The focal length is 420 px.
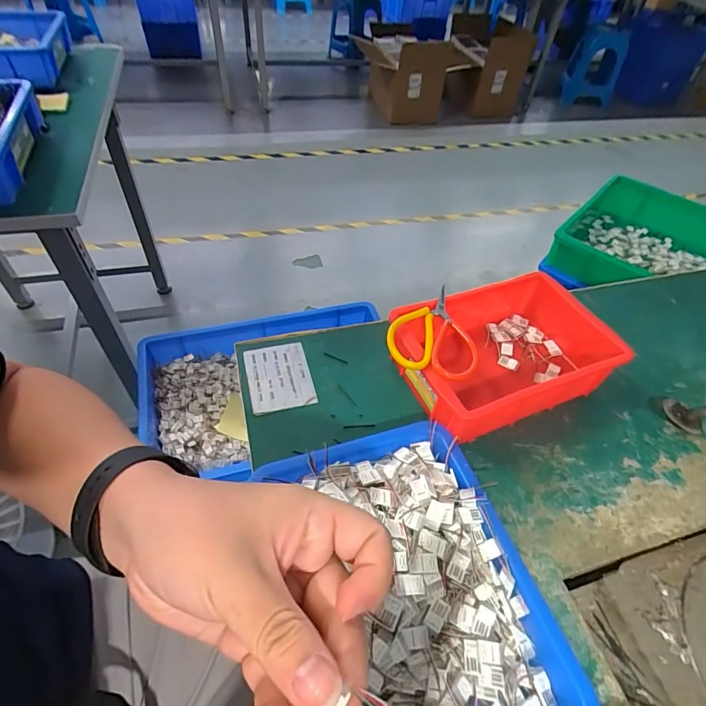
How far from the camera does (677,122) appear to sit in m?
1.971

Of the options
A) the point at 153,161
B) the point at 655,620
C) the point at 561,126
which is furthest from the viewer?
the point at 561,126

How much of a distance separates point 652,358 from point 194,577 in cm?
48.0

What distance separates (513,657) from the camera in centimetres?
27.2

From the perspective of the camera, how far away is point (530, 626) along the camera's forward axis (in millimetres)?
279

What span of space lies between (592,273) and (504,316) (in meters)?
0.297

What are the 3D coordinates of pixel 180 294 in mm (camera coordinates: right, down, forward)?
(-614, -208, 1509)

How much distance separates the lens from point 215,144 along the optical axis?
163.7cm

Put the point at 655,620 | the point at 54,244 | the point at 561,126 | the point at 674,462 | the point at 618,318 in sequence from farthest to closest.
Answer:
the point at 561,126, the point at 54,244, the point at 618,318, the point at 674,462, the point at 655,620

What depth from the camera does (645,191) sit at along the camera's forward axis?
73.0cm

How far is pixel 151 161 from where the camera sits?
152.8 centimetres

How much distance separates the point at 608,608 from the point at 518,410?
0.509 ft

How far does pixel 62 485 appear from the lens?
0.257 m

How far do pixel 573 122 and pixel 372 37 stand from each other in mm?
1324

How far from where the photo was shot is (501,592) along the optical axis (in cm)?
29.1

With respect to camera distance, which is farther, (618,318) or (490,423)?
(618,318)

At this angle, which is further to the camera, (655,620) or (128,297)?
(128,297)

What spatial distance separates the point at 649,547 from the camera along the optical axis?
32.9cm

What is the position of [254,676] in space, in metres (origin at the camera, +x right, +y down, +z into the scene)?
(-0.043, 0.142, 0.186)

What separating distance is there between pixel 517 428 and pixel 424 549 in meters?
0.160

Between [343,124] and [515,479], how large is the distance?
185.0 centimetres

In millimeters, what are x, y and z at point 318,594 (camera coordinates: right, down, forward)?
(-16, 112, 195)

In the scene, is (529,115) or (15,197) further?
(529,115)
